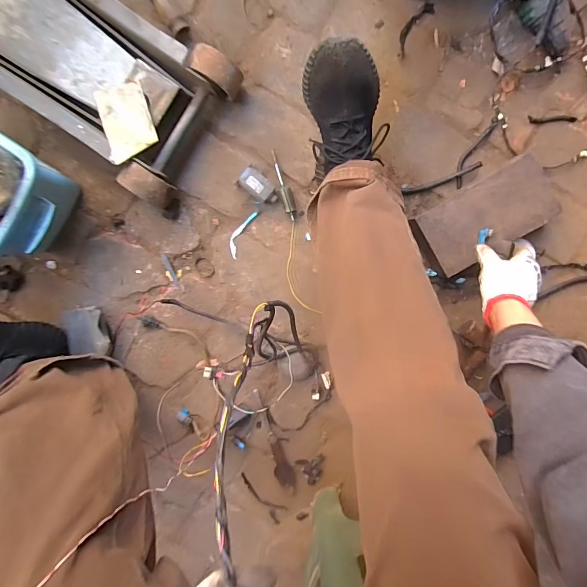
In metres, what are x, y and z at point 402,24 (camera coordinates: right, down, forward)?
(0.187, -0.466, 0.626)

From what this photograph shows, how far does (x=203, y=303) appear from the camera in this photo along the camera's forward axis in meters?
0.717

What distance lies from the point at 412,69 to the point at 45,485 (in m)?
0.813

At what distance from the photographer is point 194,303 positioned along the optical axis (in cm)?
71.7

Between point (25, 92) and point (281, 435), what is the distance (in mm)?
725

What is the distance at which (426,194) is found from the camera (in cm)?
68.0

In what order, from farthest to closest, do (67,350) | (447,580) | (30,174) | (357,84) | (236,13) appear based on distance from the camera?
(67,350) > (236,13) > (30,174) > (357,84) > (447,580)

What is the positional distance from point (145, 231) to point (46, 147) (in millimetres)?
237

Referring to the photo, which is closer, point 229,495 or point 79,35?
point 79,35

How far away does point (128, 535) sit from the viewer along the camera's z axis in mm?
485

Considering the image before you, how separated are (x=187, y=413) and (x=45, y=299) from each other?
1.126 ft

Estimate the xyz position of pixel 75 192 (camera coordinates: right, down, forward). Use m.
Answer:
(-0.391, -0.184, 0.670)

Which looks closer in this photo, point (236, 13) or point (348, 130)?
point (348, 130)

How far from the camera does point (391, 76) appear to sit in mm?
641

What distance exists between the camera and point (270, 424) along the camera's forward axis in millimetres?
741

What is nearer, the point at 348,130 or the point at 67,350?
the point at 348,130

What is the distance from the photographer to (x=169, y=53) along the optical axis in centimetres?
56.6

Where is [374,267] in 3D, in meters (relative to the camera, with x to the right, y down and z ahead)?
(0.093, -0.031, 0.437)

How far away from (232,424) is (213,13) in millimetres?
739

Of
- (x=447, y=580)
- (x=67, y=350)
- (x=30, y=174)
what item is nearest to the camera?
(x=447, y=580)

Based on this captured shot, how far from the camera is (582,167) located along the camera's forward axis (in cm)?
66.0

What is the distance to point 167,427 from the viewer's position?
28.50 inches

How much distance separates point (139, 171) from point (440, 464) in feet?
1.873
